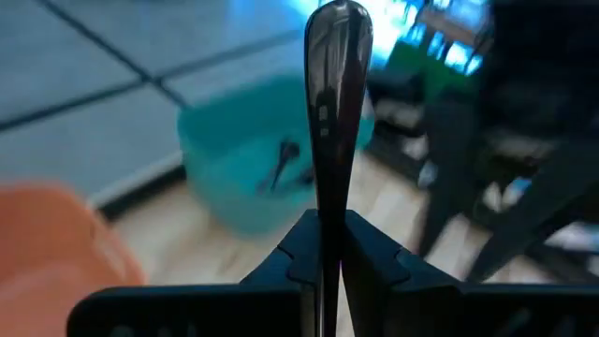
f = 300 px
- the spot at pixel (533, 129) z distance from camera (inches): 5.7
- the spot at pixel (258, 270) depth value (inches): 2.6
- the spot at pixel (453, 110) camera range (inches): 5.9
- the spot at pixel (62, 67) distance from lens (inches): 68.7
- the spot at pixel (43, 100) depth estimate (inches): 60.3
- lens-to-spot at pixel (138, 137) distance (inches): 60.3
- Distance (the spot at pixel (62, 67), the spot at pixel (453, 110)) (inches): 88.4
